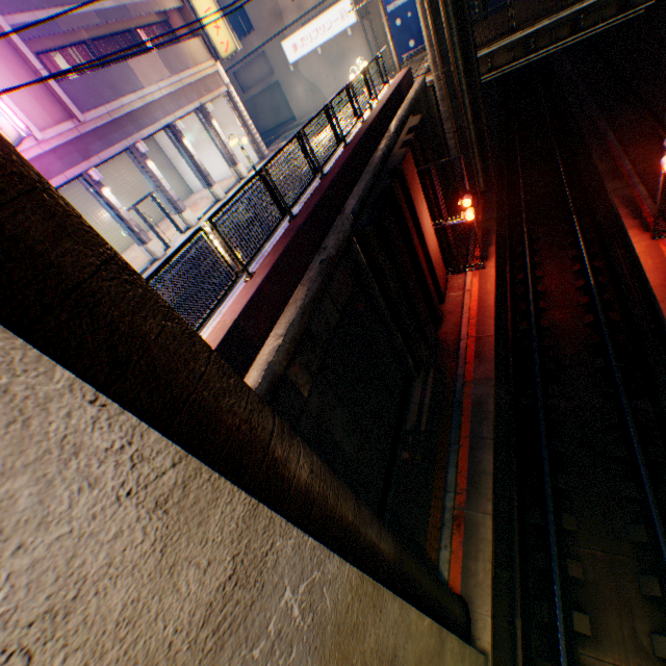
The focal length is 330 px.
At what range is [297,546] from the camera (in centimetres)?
208

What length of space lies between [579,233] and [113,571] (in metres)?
18.6

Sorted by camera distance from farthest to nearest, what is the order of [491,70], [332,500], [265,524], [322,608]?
[491,70]
[332,500]
[322,608]
[265,524]

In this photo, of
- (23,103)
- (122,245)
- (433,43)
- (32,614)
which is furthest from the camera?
(122,245)

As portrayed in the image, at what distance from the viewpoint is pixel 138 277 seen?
1867mm

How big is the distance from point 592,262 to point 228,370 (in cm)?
1620

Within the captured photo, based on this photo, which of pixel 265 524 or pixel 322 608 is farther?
pixel 322 608

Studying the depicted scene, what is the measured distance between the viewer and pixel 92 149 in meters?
13.6

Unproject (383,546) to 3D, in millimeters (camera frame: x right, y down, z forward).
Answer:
(604, 2560, 3986)

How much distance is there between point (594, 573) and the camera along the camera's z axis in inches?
298

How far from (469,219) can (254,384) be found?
37.0 feet

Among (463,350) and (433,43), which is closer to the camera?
(463,350)

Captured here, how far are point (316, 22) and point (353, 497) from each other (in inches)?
1272

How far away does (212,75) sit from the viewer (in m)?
19.4

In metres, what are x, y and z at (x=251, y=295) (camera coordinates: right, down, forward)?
(-1.48, -0.69, 6.02)

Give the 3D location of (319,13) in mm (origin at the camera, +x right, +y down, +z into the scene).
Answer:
(-947, -23303, 24250)

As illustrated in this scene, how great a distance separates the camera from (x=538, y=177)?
19.9 meters

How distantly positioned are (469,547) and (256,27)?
35381 mm

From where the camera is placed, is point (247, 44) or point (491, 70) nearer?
point (491, 70)

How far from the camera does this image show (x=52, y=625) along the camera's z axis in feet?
3.48

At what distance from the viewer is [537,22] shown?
49.2ft

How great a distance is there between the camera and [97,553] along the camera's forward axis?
46.4 inches

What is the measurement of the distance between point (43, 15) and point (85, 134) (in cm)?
404
